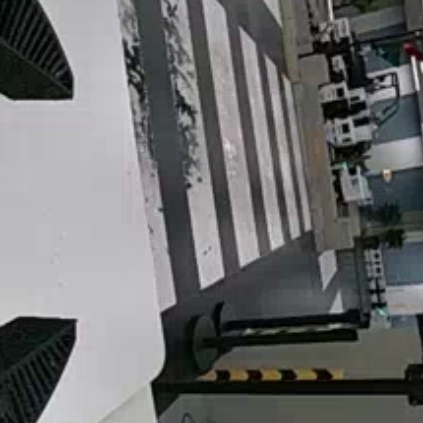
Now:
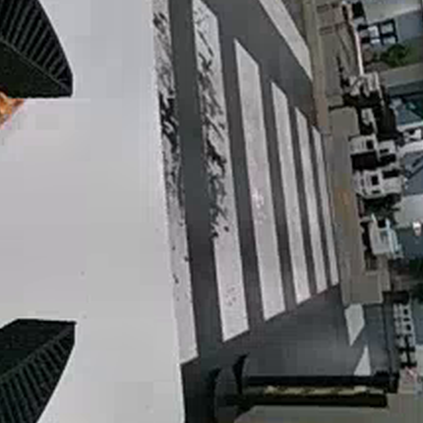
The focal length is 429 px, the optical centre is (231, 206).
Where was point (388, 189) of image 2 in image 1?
[359, 137]
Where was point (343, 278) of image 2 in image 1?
[316, 225]
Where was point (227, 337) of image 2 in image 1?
[204, 285]
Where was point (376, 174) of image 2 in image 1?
[347, 122]
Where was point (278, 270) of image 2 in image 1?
[252, 219]
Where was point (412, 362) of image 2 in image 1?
[382, 303]
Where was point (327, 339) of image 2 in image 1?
[302, 283]
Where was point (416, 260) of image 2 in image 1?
[385, 207]
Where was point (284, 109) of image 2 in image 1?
[253, 56]
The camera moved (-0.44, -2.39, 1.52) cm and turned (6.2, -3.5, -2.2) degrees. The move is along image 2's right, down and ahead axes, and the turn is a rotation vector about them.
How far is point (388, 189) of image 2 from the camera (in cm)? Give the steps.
Match in image 1: (359, 137)
Lens distortion: small
With the camera's turn undone = (359, 137) rotated by (-6.2, 3.5, 2.2) degrees = (388, 189)
Shift in x = 388 − 388 = 0 px, too small to triangulate
Estimated depth ≈ 940.7 cm
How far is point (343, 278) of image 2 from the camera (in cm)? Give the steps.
Match in image 1: (316, 225)
Lens distortion: small
With the camera's turn undone = (316, 225) rotated by (-6.2, 3.5, 2.2) degrees = (343, 276)
Shift in y = 276 − 278 = -2 px, too small to triangulate
Estimated depth ≈ 649.0 cm
